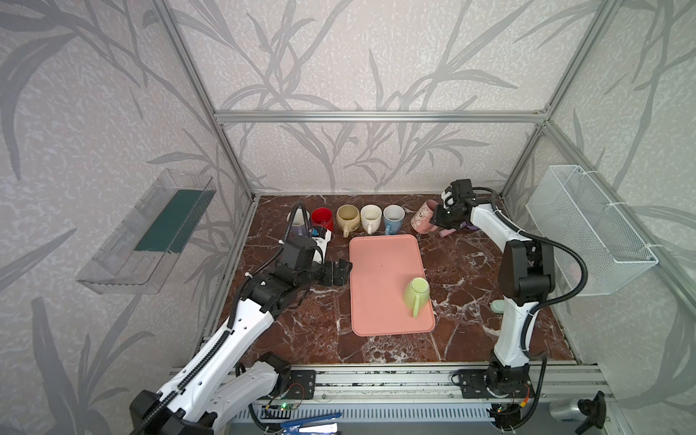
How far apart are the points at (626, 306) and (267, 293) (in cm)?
89.3
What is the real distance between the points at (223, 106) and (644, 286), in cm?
135.2
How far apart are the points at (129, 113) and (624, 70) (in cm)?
126.6
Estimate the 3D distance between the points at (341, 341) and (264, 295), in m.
0.426
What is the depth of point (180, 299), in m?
0.827
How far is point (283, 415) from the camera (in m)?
0.735
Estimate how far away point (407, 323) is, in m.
0.862
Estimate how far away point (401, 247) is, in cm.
105.8
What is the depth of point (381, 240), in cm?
105.9
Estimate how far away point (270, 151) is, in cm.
110.0
